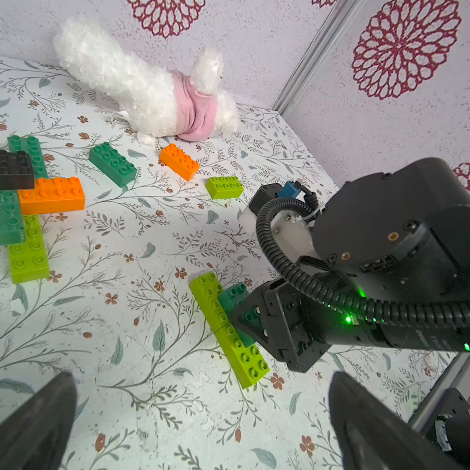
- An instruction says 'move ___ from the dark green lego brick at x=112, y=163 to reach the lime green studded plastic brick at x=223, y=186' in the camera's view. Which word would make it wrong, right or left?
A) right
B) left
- B)
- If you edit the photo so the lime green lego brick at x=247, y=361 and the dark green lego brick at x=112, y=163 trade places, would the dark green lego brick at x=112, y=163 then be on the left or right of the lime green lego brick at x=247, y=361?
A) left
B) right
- B)
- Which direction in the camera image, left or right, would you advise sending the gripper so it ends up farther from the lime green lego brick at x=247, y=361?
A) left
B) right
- A)
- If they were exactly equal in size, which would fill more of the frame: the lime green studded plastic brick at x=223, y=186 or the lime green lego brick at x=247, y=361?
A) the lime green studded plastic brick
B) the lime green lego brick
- B)
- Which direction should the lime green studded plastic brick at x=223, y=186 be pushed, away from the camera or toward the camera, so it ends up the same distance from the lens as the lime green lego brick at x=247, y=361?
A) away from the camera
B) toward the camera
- B)
